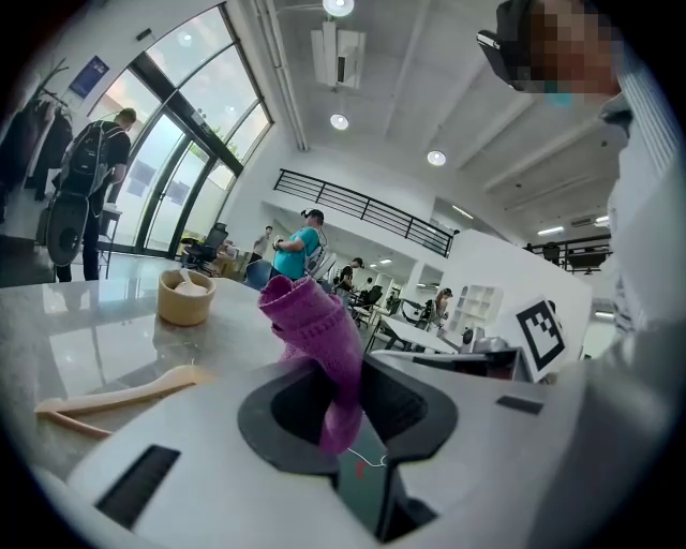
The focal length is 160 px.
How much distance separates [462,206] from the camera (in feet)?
15.277

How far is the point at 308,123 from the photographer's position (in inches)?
163.50

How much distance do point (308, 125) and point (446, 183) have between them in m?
5.078

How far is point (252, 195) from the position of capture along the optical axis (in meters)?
3.856

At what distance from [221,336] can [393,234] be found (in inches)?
185.33

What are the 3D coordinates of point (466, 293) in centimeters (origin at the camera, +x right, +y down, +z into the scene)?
(277.1, 46.3, 305.7)

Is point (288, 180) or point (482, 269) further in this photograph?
point (288, 180)

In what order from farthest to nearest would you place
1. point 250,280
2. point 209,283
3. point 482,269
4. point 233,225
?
point 233,225 → point 482,269 → point 250,280 → point 209,283

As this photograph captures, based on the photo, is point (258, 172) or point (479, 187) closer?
point (258, 172)

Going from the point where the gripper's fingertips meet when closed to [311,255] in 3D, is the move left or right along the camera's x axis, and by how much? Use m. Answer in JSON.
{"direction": "left", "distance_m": 0.348}

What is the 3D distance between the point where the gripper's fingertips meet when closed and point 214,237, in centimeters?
362.2

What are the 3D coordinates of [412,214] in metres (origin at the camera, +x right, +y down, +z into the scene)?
(2.194, -1.795, 4.665)

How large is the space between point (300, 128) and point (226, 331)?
555.7 cm

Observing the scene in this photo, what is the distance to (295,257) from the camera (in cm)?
172.2

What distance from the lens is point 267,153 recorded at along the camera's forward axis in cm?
362.9

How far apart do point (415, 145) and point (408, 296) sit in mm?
4869

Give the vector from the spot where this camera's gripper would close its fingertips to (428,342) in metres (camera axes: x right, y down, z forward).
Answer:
(0.740, 0.555, 1.131)

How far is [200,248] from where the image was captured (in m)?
2.436

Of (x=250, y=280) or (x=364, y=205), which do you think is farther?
(x=364, y=205)

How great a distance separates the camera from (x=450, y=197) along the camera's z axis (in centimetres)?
465.8

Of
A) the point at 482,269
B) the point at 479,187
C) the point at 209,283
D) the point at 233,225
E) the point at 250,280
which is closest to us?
the point at 209,283

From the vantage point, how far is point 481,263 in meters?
2.980

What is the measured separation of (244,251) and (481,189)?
8.268 meters

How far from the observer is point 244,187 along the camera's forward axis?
136.43 inches

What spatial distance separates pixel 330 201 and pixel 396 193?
2062 mm

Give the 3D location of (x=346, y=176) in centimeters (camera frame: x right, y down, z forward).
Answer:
(15.6, -299.3, 460.7)

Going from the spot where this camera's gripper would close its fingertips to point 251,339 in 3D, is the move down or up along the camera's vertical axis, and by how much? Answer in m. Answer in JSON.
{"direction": "down", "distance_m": 0.135}
